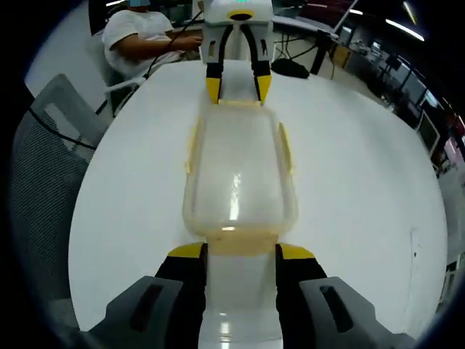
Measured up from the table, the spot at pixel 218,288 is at 0 cm.
